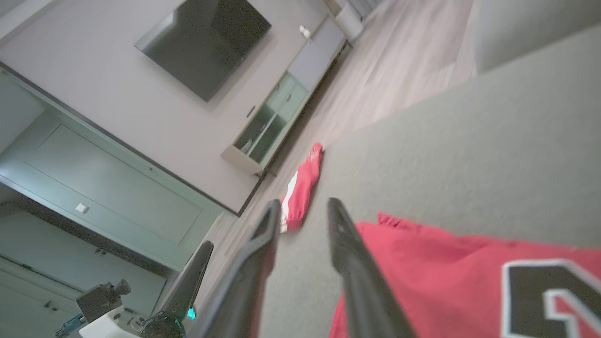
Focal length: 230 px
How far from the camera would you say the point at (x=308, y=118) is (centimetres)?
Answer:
254.8 centimetres
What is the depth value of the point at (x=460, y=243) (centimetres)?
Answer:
16.7 centimetres
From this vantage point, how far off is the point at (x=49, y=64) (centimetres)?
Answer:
171.0 centimetres
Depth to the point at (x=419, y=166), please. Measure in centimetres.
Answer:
29.0 centimetres
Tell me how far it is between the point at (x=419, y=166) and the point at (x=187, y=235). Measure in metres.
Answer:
3.121 metres
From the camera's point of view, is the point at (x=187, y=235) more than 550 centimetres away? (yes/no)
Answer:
no
